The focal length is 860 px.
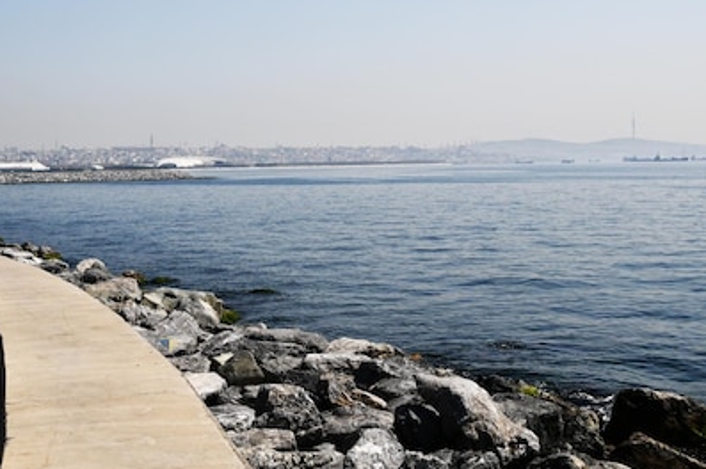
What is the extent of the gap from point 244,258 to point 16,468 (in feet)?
80.8

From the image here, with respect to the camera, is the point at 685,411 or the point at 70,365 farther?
the point at 685,411

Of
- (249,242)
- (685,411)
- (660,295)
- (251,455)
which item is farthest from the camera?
(249,242)

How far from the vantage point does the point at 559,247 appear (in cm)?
3006

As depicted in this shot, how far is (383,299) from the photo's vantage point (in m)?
20.3

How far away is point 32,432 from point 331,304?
1464 centimetres

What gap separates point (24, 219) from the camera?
52971 millimetres

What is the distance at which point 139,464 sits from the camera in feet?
15.8

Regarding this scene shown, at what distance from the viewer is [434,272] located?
80.0 ft

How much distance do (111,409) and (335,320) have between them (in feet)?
40.2

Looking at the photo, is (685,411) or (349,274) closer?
(685,411)

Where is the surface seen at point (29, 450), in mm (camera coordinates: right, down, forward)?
(-1857, 1239, 5034)

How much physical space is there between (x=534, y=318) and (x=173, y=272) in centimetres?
1265

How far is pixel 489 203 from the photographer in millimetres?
62109

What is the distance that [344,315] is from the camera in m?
18.6

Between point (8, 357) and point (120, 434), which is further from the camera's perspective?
point (8, 357)

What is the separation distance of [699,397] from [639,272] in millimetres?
12351

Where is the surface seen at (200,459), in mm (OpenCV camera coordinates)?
(-858, 1263, 4901)

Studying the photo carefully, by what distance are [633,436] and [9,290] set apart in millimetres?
7578

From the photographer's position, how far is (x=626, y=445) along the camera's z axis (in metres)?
8.55

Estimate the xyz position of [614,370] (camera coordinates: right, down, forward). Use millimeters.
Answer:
(4008, 2083, 13118)

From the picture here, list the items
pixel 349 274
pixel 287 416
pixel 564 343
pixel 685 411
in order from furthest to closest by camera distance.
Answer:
1. pixel 349 274
2. pixel 564 343
3. pixel 685 411
4. pixel 287 416

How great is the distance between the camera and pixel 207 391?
7.84 m
